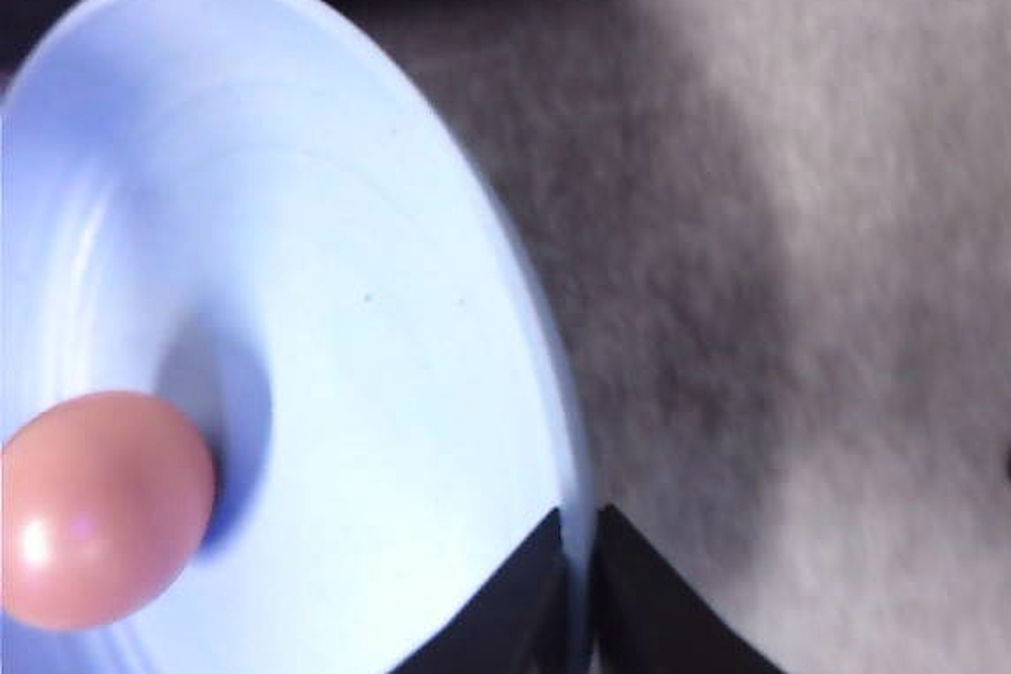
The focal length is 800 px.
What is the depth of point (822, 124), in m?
0.132
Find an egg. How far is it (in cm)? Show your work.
Pixel: (98, 510)
Opposite edges: (108, 391), (108, 623)
Apparent size = 623 - 391 = 232 px
Real size ≈ 4.8 cm
Distance = focal length × real size / apparent size = 800 × 4.8 / 232 = 16.6 cm
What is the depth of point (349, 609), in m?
0.169
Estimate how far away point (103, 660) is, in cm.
19.7
